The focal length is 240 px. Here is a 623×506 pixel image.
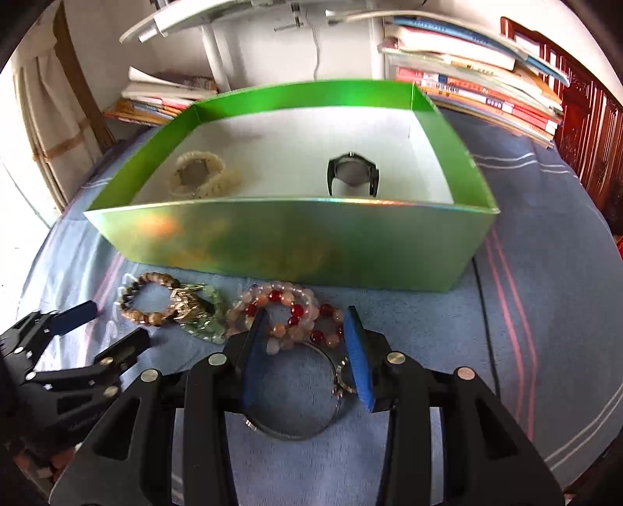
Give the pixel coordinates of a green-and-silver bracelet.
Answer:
[199, 311]

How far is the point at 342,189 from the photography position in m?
0.20

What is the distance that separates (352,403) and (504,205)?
21.2 cm

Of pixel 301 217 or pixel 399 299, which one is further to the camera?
pixel 399 299

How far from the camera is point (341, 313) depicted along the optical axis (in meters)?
0.14

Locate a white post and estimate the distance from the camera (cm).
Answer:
[214,58], 36.2 cm

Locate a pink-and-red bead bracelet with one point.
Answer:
[288, 315]

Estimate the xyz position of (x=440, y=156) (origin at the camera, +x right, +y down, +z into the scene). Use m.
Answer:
(0.098, -0.072, 0.147)

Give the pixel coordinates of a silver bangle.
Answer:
[296, 393]

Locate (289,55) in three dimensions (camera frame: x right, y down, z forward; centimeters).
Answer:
(-4.1, -45.5, 41.0)

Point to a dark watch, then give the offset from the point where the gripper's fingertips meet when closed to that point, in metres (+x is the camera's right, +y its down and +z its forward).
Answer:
[352,175], offset (0.036, -0.101, 0.060)

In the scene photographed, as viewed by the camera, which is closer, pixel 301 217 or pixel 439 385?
pixel 439 385

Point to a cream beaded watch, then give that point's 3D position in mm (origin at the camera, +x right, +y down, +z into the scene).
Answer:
[199, 175], at (-116, -83, 228)

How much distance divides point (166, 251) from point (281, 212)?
0.11m

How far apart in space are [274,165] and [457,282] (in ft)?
0.66

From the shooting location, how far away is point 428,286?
132 millimetres

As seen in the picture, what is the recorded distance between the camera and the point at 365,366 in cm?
7.7

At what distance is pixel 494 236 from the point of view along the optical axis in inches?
5.92

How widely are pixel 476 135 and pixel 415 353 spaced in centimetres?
28.0

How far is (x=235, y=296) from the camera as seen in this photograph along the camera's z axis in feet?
0.52

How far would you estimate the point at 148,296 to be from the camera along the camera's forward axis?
166mm

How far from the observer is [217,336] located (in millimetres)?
135

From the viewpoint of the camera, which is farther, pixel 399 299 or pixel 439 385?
pixel 399 299
